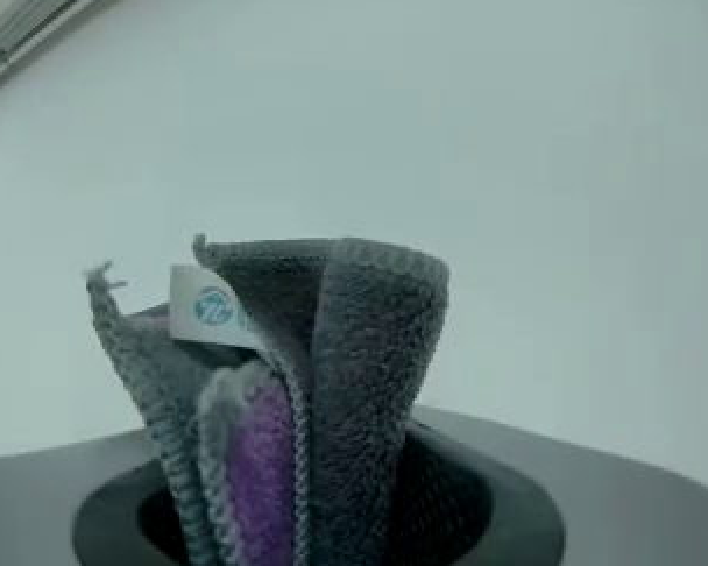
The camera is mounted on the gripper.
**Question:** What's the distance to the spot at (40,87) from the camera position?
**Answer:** 104.5 cm.

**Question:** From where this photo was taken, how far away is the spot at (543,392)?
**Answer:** 45.7 cm.

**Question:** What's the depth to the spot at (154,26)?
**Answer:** 86.8 cm.

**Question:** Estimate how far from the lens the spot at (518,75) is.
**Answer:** 52.7 cm.

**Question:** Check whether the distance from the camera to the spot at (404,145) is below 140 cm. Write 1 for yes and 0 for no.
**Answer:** 1

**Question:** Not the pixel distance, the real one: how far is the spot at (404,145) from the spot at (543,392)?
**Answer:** 43.9 cm.

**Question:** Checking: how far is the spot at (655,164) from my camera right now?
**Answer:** 44.5 cm.

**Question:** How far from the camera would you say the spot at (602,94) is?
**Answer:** 48.2 cm.

